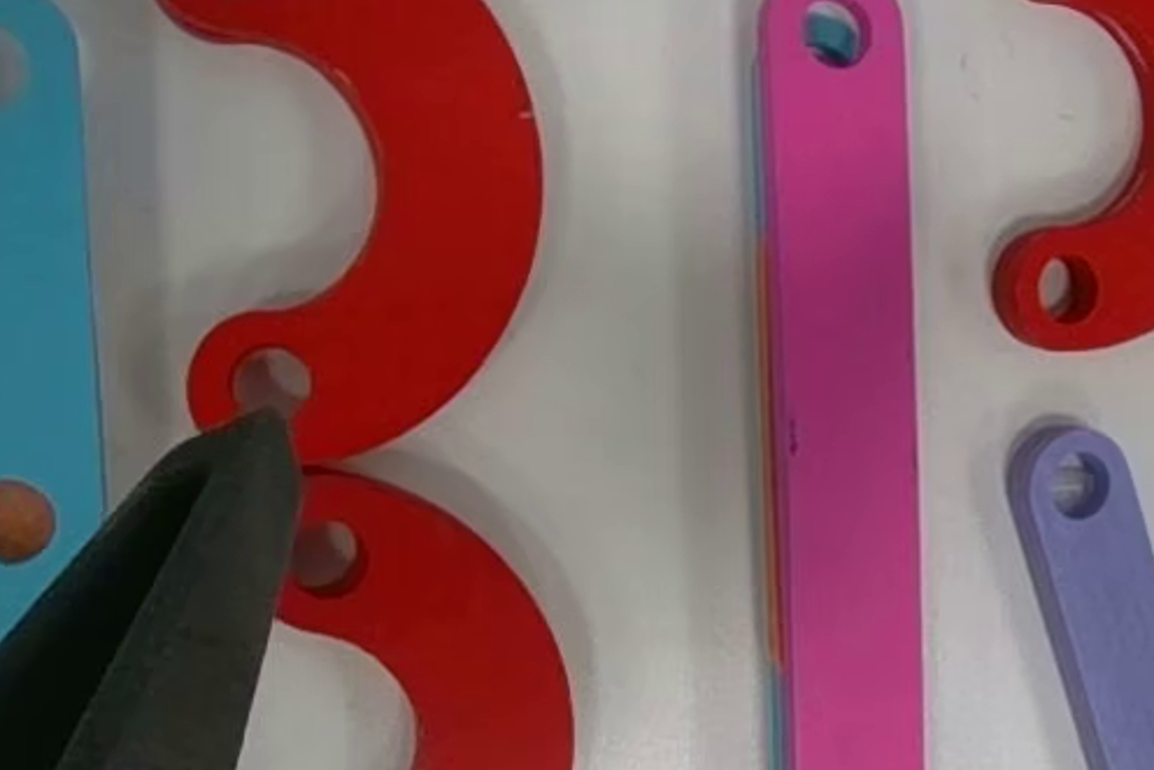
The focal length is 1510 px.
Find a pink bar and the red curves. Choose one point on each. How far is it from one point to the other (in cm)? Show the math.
Pink bar: pixel (838, 436), depth: about 20.6 cm
Red curves: pixel (452, 629), depth: about 19.1 cm
Difference across the image: about 5.6 cm
Depth difference = 20.6 - 19.1 = 1.5 cm
Straight-line distance = sqrt(difference across the image^2 + depth difference^2) = sqrt(5.6^2 + 1.5^2) = 5.8 cm
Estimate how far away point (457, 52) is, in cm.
18.4
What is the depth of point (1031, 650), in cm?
23.0
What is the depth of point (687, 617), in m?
0.210
